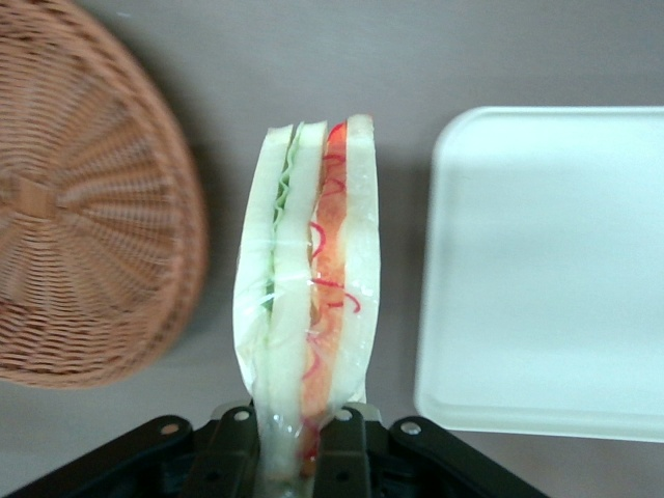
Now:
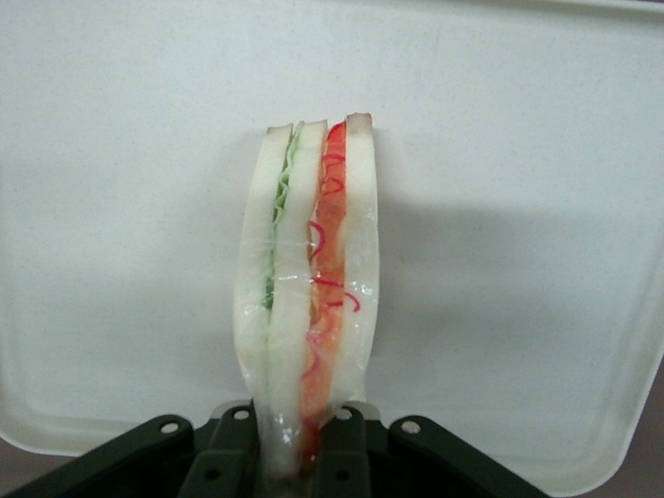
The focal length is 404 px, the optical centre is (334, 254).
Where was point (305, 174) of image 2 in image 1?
moved
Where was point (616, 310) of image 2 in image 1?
out of view
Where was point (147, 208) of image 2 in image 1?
[558, 262]
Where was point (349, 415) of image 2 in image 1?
on the gripper
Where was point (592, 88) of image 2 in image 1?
out of view
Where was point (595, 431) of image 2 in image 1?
out of view
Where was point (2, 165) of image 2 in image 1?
[462, 242]
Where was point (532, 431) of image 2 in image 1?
out of view
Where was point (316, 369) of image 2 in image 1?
moved
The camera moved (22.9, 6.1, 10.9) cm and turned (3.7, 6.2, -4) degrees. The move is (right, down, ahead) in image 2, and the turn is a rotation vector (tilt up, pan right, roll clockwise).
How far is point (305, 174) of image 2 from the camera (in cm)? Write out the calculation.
Same point in image 1: it moved, so can't triangulate
Estimated depth ≈ 15.5 cm
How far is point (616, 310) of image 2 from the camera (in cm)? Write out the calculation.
Same point in image 1: out of view, so can't triangulate
Estimated depth ≈ 22.0 cm
